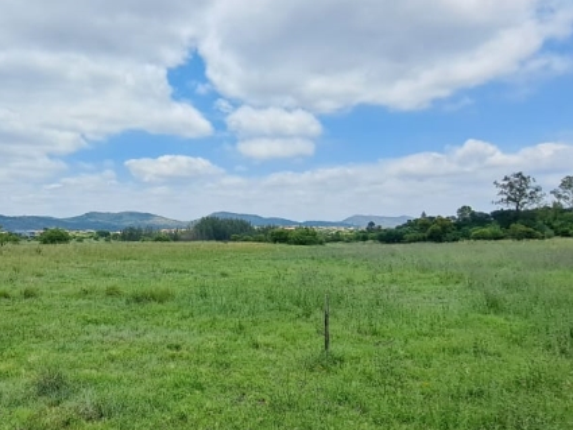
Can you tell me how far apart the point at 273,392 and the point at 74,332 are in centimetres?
509

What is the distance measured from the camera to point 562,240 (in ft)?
173

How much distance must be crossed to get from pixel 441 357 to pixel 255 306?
16.7ft

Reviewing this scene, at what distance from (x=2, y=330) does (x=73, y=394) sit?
4119 millimetres

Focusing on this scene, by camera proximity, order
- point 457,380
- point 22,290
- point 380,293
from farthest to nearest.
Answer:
point 380,293
point 22,290
point 457,380

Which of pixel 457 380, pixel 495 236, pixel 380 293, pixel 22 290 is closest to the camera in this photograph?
pixel 457 380

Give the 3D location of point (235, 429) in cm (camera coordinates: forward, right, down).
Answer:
(549, -62, 245)

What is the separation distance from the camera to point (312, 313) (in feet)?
41.2

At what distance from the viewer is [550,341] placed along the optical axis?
33.9 ft

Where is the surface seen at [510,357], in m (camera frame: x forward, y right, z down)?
(9.23, 3.61, 2.44)

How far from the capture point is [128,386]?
6.61 m

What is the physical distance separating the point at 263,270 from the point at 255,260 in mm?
6120

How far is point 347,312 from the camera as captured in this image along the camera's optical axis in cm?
1264

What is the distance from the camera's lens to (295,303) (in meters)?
13.6

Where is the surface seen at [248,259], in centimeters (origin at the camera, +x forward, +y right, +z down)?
(3003, -257, 280)

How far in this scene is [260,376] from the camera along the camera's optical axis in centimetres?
749

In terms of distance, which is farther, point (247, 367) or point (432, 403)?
point (247, 367)

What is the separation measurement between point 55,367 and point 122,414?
2276 millimetres

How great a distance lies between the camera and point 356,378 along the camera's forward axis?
7.65m

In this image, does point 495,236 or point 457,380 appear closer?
point 457,380

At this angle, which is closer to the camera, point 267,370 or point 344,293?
point 267,370

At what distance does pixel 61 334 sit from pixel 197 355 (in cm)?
319

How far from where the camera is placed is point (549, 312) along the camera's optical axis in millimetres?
13200
